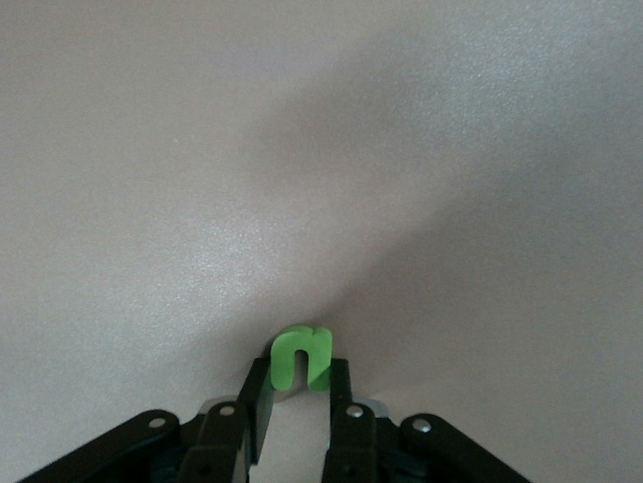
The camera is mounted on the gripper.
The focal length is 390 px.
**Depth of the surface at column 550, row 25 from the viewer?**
14 centimeters

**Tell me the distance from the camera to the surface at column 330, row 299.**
16 centimeters

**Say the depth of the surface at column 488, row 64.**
15 centimeters

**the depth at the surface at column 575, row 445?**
16 centimeters

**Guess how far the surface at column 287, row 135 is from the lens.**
15 centimeters

